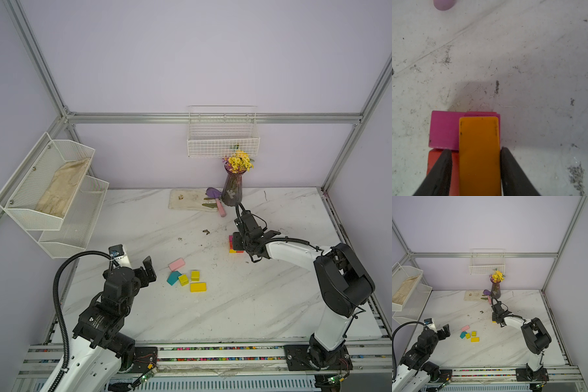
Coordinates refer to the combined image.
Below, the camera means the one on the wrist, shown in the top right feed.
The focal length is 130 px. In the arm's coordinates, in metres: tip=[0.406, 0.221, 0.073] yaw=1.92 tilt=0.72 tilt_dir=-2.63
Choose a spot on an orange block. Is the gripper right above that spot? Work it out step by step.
Orange block: pixel (478, 154)
Going straight down, the gripper lands at: (472, 154)
Offset right in the picture ≈ 0.005 m
Offset up in the picture ≈ 0.001 m
Picture right, in the arm's axes = (cos(yaw), sin(yaw)) = (cos(1.92), sin(1.92)) = (-0.342, 0.940)
Picture up, in the arm's axes = (-sin(yaw), cos(yaw)) = (-0.940, -0.342)
Move = offset right × picture right + offset up × picture up = 0.005 × (-0.342, 0.940) + 0.001 × (-0.940, -0.342) = (-0.003, 0.004) m
Goal = tip + move = (0.406, 0.221) + (-0.003, 0.004) = (0.403, 0.225) m
Length of the move = √((-0.003)² + 0.004²) = 0.005 m
Lined up (within 0.02 m)? 0.005 < 0.02, so yes
